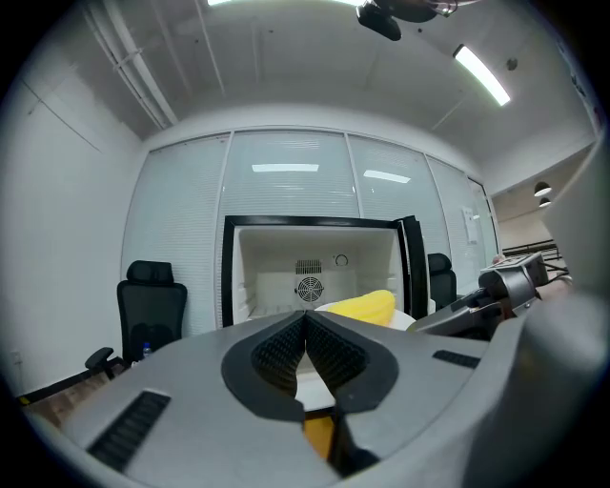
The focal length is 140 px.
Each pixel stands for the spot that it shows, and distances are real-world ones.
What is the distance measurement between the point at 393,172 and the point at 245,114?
5.245 feet

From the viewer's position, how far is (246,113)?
3.743 ft

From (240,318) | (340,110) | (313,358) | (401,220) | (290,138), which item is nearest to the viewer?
(313,358)

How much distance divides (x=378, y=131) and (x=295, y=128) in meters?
0.942

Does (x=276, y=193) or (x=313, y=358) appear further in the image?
(x=276, y=193)

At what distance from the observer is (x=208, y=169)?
986 mm

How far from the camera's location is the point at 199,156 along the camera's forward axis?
100.4cm

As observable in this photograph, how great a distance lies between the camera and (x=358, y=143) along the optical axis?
3.905 ft

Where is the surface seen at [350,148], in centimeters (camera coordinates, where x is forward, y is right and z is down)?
(116.1, 42.1, -86.9)

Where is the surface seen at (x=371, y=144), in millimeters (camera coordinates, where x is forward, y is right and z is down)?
(1210, 669, -984)

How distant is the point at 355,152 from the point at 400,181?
0.510 metres

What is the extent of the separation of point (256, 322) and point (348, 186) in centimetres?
117.0

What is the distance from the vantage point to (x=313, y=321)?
9.4 cm

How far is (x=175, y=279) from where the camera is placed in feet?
2.621

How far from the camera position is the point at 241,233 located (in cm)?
25.6

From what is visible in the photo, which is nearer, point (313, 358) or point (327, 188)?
point (313, 358)

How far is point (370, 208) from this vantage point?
1059 mm
